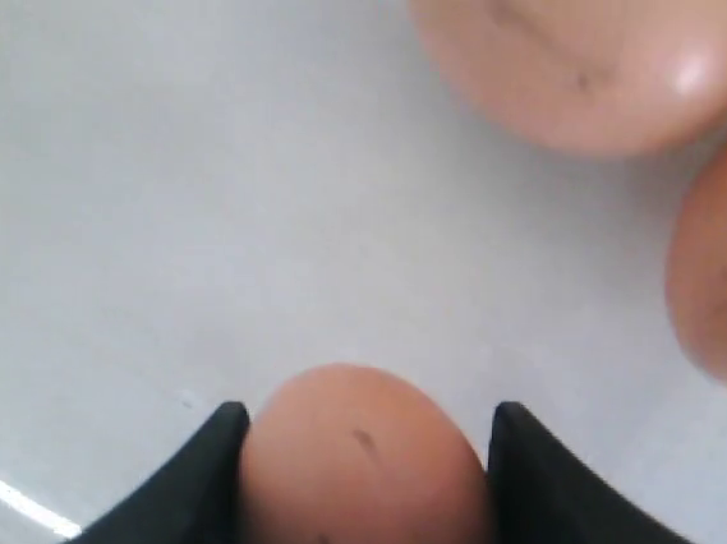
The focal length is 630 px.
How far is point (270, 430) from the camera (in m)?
0.093
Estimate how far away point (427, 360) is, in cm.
15.6
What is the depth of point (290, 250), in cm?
15.2
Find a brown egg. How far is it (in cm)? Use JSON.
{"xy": [368, 505], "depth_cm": 8.3}
